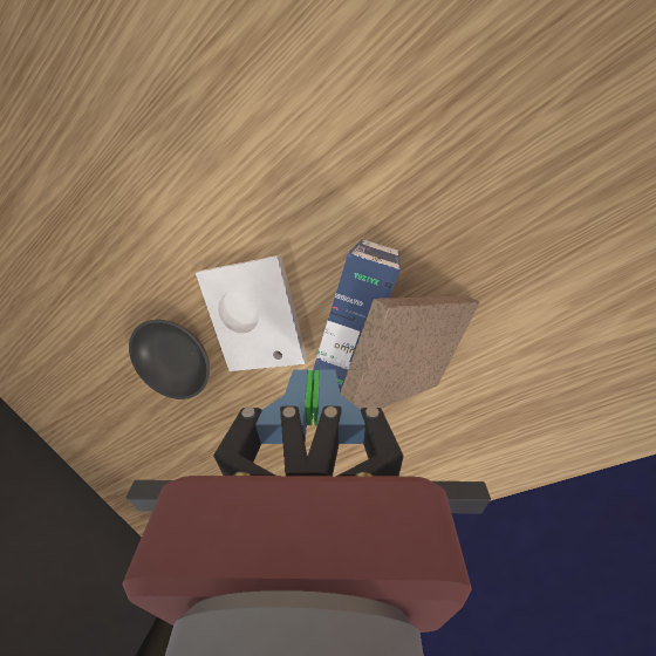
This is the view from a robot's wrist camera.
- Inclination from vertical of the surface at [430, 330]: 38 degrees
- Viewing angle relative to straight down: 24 degrees
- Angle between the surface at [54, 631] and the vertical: 0 degrees
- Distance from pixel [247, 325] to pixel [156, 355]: 4 in
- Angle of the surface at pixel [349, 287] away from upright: 90 degrees
